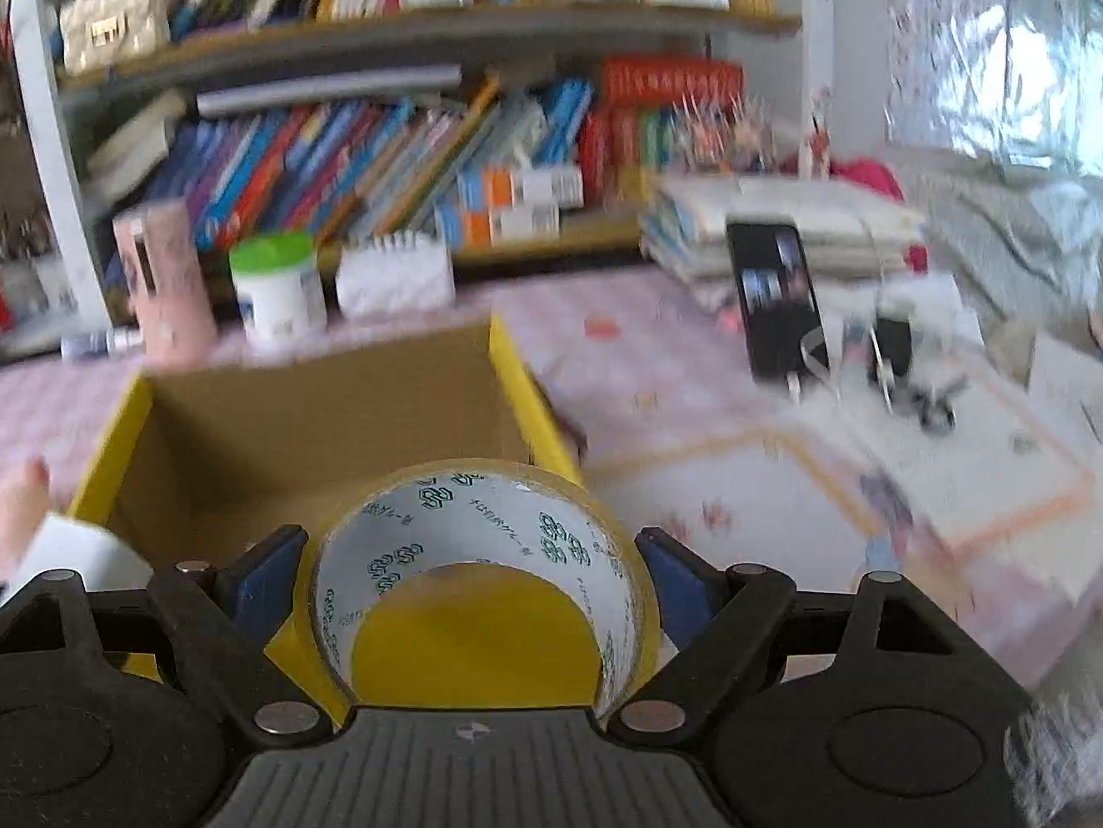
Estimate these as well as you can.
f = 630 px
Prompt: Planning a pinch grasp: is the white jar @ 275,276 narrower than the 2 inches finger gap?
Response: No

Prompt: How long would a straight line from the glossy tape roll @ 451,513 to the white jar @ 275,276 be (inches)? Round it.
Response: 20 inches

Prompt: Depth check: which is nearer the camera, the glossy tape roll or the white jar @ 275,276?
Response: The glossy tape roll

